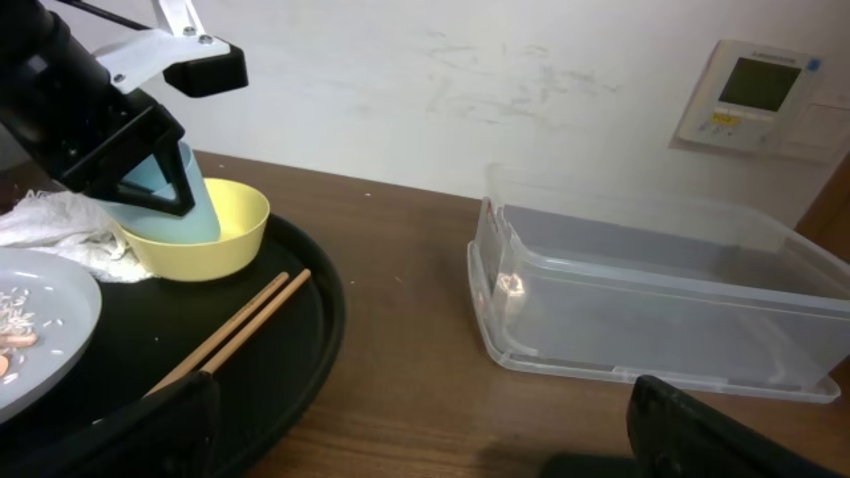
Question: To bring the tray at (164, 314) over to the blue cup at (157, 226), does the robot need to move it down or up in the image? Return JSON.
Answer: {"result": "up"}

Question: Is the white napkin at (57, 223) within 90 cm of the gripper's fingertips, taking the shortest straight path? Return JSON.
Answer: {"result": true}

Question: In which horizontal direction in the image should the gripper be moved to increase its clearance from the plate at (55, 284)? Return JSON.
Answer: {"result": "right"}

Question: When the plate at (55, 284) is moved to the bowl at (187, 263), does it go right or left in the photo? Return JSON.
Answer: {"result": "right"}

Question: Considering only horizontal position, should the blue cup at (157, 226) be moved right or left to be centred in the frame? Return JSON.
Answer: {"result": "right"}

Question: Does a move to the right take the gripper away from the tray at (164, 314)? Return JSON.
Answer: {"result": true}

